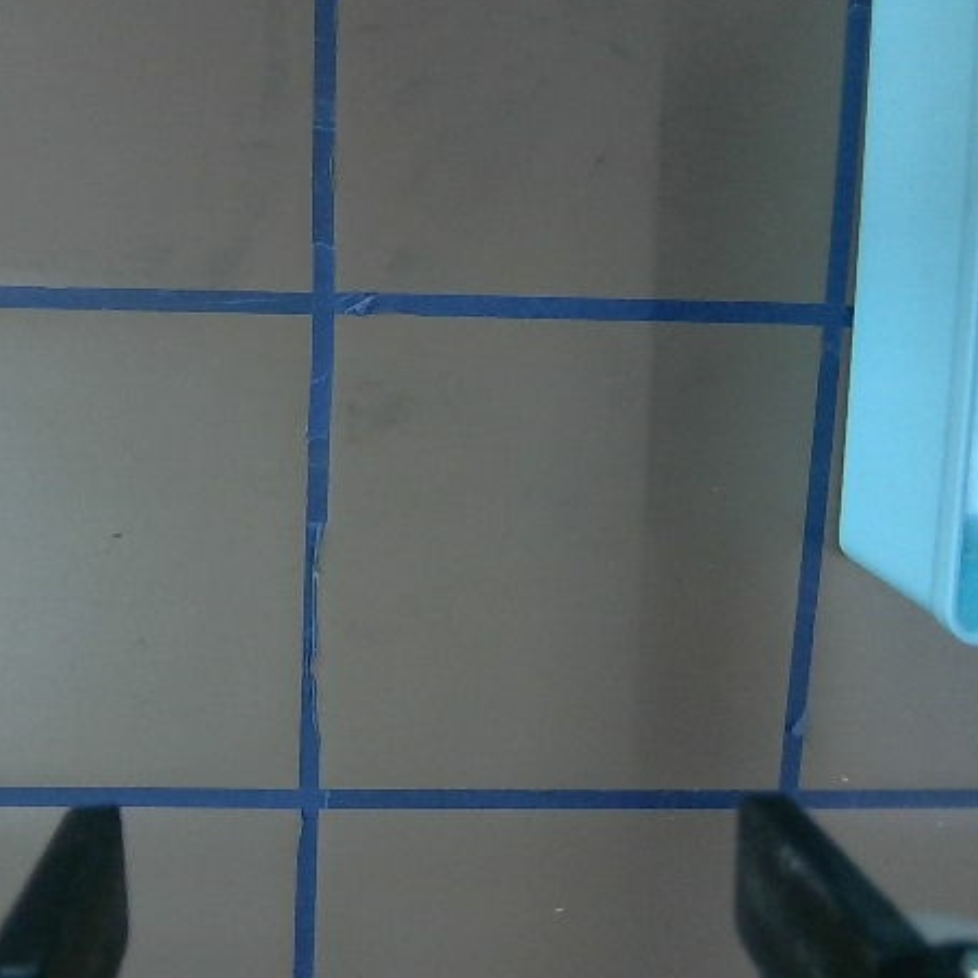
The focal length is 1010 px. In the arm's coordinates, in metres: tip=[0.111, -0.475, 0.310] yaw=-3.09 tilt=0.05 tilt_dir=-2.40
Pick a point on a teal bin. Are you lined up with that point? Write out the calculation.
Teal bin: at (940, 489)
Where the gripper would land: (351, 528)
Offset right in the picture ~ 0.232 m
Offset up in the picture ~ 0.020 m
Picture right, in the arm's axes = (cos(yaw), sin(yaw)) = (cos(-3.09), sin(-3.09)) = (-0.999, -0.052)
Picture up, in the arm's axes = (-sin(yaw), cos(yaw)) = (0.052, -0.999)
Move = offset right * picture right + offset up * picture up = 0.232 * (-0.999, -0.052) + 0.020 * (0.052, -0.999) = (-0.231, -0.032) m
Target = tip + move = (0.111, -0.475) + (-0.231, -0.032) = (-0.120, -0.507) m
Length of the move = sqrt((-0.231)**2 + (-0.032)**2) = 0.233 m
Lined up (within 0.02 m)? 0.233 >= 0.02, so no
